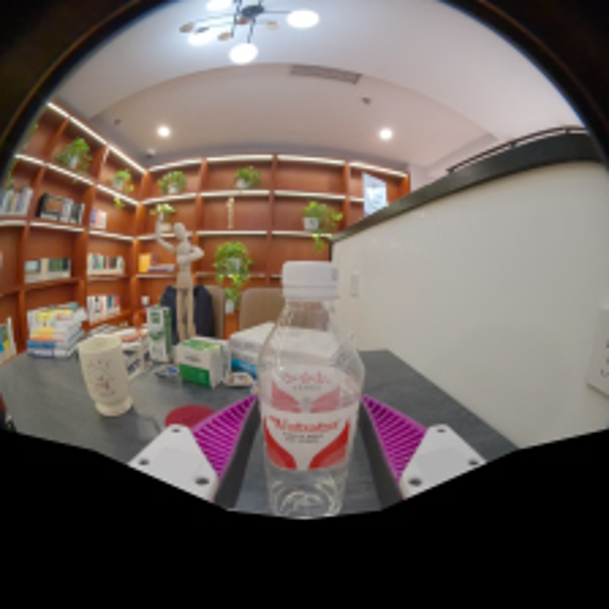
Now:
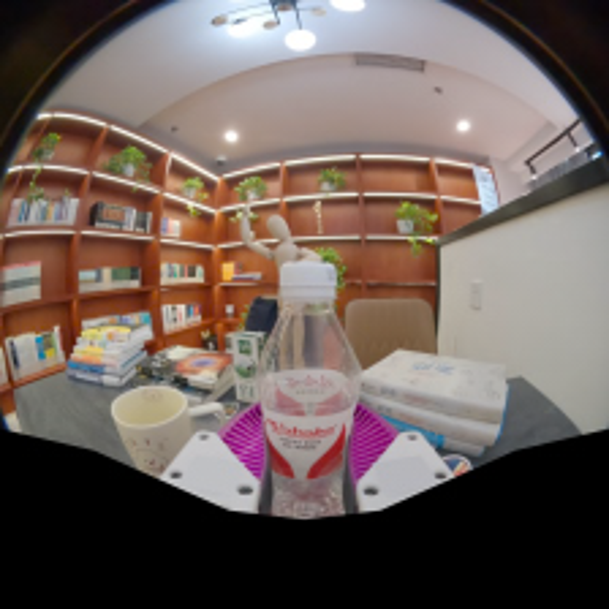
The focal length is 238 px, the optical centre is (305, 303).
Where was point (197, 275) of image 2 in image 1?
[117, 267]
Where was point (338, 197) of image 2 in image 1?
[251, 194]
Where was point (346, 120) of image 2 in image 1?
[270, 123]
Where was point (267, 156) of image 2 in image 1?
[192, 152]
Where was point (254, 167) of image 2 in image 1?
[178, 161]
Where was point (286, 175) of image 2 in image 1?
[206, 171]
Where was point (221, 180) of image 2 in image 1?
[147, 173]
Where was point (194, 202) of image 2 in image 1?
[121, 194]
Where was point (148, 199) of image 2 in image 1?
[83, 191]
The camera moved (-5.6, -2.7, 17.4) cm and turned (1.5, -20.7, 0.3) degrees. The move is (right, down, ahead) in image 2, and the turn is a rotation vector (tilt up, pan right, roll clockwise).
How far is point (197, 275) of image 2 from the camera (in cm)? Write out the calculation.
In image 1: (117, 267)
Lens distortion: too large to triangulate
Depth by eye ≈ 235.6 cm
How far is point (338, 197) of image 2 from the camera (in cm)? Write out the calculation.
In image 1: (251, 194)
Lens distortion: too large to triangulate
Depth by eye ≈ 215.2 cm
